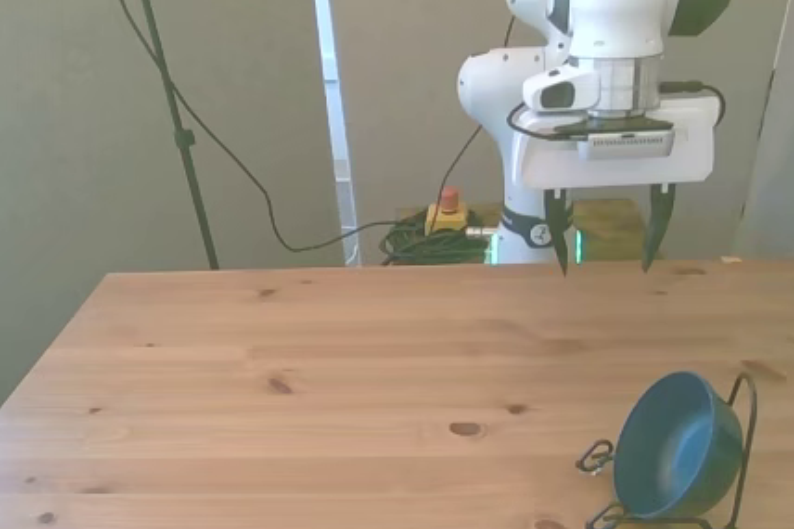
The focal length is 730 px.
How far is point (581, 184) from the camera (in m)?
0.727
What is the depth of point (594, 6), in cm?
63.6
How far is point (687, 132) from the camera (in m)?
0.703
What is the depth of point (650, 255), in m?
0.767
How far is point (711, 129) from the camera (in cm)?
69.9
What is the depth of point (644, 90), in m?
0.663
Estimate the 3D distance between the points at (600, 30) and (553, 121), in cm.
8.8
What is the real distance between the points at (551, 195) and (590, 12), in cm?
17.5
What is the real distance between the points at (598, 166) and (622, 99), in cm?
7.4
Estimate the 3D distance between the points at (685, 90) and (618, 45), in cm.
9.5
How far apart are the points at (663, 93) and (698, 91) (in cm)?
3.3
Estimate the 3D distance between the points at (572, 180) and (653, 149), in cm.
8.2
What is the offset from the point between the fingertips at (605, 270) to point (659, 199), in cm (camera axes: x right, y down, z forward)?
4.3, -6.8, -4.9
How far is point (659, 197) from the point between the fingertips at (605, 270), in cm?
9.5
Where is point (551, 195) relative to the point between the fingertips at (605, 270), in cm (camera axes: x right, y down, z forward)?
-6.6, -7.2, -4.8
